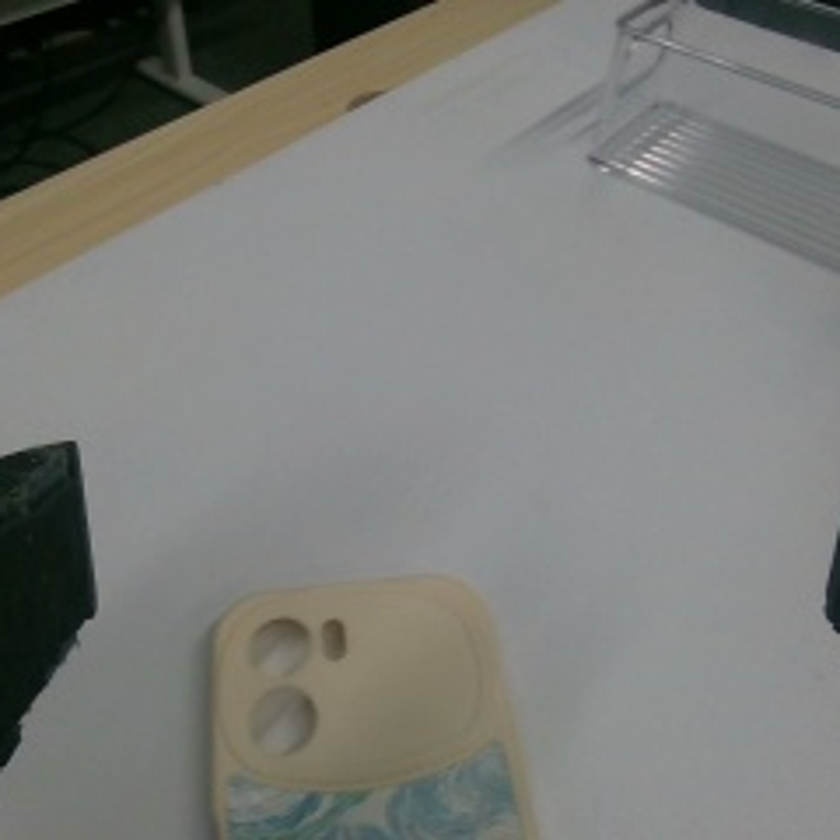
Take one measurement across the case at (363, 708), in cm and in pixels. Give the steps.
Real size ≈ 8.4 cm
Endpoints: (211, 708), (509, 708)
Size in pixels = 509 - 211 = 298 px
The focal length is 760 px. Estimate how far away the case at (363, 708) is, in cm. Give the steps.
Distance = focal length · real size / size in pixels = 760 · 8.4 / 298 = 21.4 cm
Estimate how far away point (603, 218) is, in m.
0.38
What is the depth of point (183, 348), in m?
0.31
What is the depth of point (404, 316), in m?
0.33
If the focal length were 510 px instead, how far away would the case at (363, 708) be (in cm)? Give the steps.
Distance = focal length · real size / size in pixels = 510 · 8.4 / 298 = 14.4 cm
